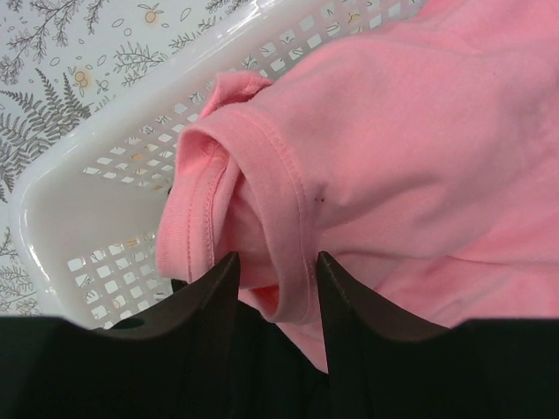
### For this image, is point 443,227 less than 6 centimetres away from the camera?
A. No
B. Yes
A. No

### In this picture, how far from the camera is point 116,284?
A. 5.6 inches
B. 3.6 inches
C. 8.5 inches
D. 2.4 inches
C. 8.5 inches

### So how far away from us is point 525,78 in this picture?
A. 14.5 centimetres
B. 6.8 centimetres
A. 14.5 centimetres

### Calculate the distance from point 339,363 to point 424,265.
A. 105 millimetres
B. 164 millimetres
A. 105 millimetres

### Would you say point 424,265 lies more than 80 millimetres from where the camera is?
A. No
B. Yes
B. Yes

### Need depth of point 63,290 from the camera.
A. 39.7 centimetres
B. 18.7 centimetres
B. 18.7 centimetres

